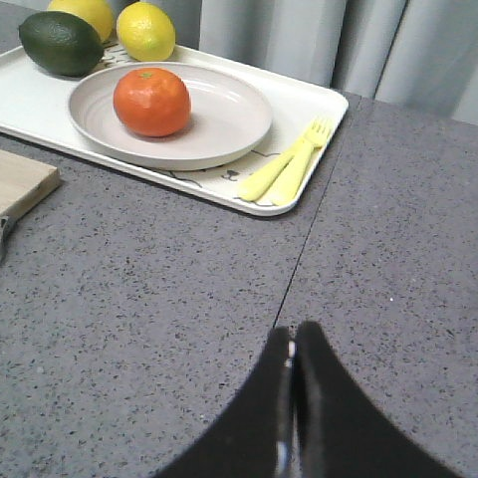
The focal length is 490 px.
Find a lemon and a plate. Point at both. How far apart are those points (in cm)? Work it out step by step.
Lemon: pixel (145, 29), depth ≈ 56.9 cm
Plate: pixel (231, 115), depth ≈ 54.9 cm
Difference across the image ≈ 14.3 cm
Depth difference = 56.9 - 54.9 = 2.0 cm
Total distance = √(difference across the image² + depth difference²) = √(14.3² + 2.0²) = 14.4 cm
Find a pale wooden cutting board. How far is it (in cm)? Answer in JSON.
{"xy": [12, 181], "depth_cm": 38.5}
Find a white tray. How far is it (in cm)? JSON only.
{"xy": [21, 100], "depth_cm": 50.4}
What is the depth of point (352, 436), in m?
0.069
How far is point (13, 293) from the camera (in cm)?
32.5
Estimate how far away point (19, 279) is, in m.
0.334
